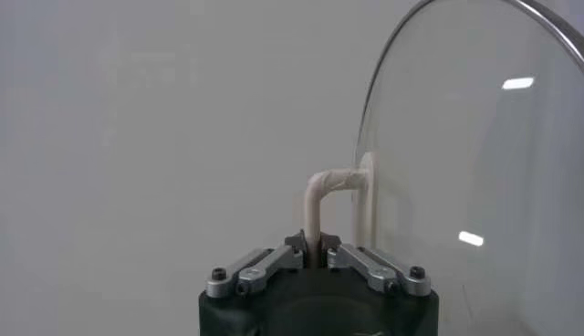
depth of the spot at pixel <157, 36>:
0.527 m
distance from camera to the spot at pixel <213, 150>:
0.536 m
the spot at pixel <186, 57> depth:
0.525 m
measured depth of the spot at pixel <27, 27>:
0.551 m
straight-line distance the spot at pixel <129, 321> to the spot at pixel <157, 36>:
0.551 m
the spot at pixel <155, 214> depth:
0.563 m
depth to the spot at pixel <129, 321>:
0.597 m
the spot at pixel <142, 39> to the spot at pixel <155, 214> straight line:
0.317 m
